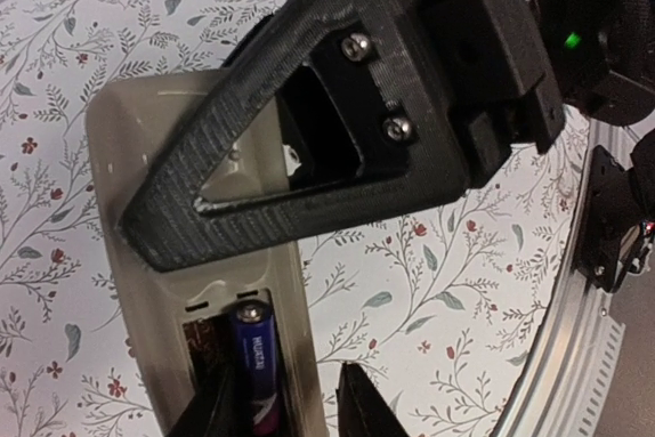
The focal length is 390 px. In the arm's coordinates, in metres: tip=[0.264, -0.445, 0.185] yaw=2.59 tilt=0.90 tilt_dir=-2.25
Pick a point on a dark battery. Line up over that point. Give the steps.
Dark battery: at (252, 318)
Spot straight below the gripper: (287, 383)
Error right in the image ≈ -0.011 m
Error up in the image ≈ 0.016 m
Image right, in the arm's axes = (cos(yaw), sin(yaw)) = (cos(2.59), sin(2.59)) = (-0.852, 0.524)
Image up, in the arm's axes = (-sin(yaw), cos(yaw)) = (-0.524, -0.852)
Move = error right × image right + error up × image up = -0.011 × (-0.852, 0.524) + 0.016 × (-0.524, -0.852) = (0.001, -0.019) m
Target = tip + move = (0.264, -0.445) + (0.001, -0.019) = (0.265, -0.464) m
Length of the move = √(0.001² + (-0.019)²) = 0.019 m
Already lined up (within 0.02 m)? 0.019 < 0.02, so yes
